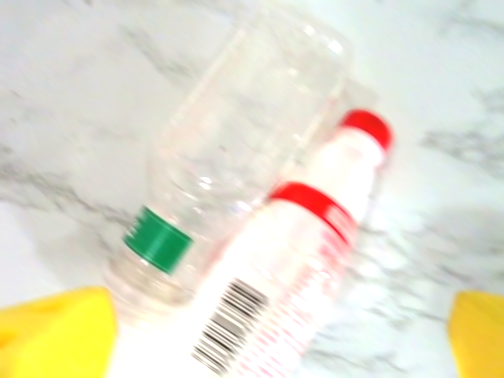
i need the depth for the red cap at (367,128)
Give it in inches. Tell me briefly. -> Estimated at 8.3 in.
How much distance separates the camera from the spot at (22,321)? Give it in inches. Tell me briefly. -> Maybe 3.0 in.
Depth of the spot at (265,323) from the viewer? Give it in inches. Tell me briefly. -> 6.3 in from the camera.
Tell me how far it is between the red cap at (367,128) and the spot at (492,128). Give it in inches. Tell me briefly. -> About 4.0 in apart.
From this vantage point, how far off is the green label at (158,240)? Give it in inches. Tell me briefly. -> I'd estimate 7.0 in.
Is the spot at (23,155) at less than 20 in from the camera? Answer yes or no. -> Yes
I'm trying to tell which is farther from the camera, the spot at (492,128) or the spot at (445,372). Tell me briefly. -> The spot at (492,128), I'd say.
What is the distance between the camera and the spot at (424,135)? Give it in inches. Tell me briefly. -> 9.6 in from the camera.
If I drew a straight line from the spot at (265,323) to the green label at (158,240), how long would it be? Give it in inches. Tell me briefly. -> roughly 2.3 in
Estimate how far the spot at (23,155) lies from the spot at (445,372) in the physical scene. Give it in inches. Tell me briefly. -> The distance is about 10.3 in.
